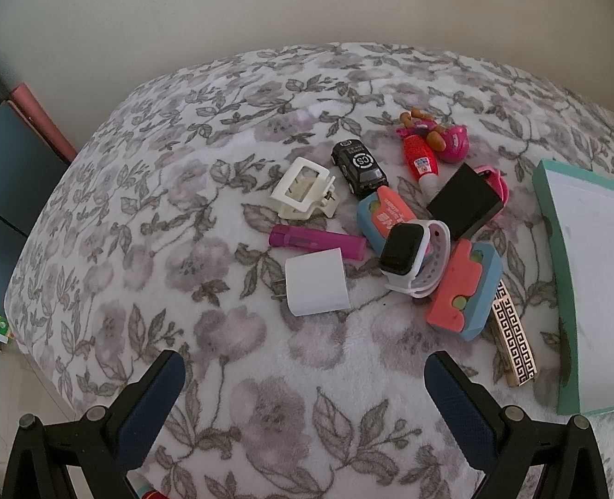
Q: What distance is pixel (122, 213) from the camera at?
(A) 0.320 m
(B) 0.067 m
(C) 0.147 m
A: (A) 0.320 m
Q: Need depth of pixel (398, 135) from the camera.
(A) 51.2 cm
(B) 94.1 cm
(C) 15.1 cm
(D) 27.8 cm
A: (D) 27.8 cm
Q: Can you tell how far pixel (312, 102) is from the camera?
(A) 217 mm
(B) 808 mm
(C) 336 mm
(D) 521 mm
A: (C) 336 mm
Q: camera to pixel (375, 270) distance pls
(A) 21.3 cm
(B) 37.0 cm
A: (A) 21.3 cm
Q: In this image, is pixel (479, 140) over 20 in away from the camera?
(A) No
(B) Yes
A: (A) No
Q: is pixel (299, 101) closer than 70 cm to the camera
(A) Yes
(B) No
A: (A) Yes
